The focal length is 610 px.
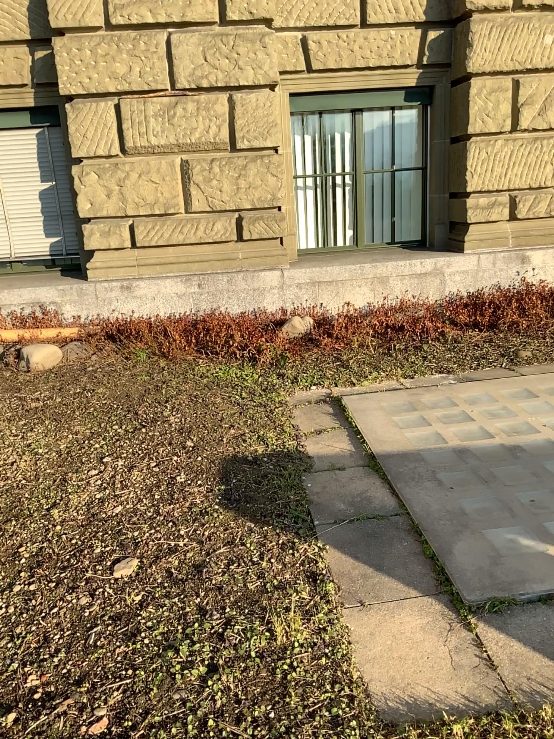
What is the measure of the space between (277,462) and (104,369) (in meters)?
2.13

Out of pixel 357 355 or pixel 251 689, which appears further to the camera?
pixel 357 355

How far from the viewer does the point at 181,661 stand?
1.81 metres

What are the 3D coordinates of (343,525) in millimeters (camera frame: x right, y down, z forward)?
(280, 679, 2537)

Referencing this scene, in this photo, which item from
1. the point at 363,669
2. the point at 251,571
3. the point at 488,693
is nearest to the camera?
the point at 488,693

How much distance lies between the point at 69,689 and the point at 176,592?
1.58 ft

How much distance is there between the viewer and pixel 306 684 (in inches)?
68.5

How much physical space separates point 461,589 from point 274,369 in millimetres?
2710

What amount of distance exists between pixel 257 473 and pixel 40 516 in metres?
1.01

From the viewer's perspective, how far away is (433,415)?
11.6 feet

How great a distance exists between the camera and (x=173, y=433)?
11.6 feet

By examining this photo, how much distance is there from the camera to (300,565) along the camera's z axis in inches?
89.6

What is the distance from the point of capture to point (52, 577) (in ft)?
7.40

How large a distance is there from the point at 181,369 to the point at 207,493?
1964mm

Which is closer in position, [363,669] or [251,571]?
[363,669]

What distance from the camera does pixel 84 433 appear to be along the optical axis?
3.59 meters

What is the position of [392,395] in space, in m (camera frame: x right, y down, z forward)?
(0.75, 0.22, 3.94)

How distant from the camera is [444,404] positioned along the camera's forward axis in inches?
145

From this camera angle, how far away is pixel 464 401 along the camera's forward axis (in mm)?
3709

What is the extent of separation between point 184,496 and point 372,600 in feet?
3.48

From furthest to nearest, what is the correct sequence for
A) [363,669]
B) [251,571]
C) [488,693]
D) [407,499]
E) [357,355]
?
[357,355], [407,499], [251,571], [363,669], [488,693]

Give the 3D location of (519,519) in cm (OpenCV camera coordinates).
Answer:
(97, 63, 244)
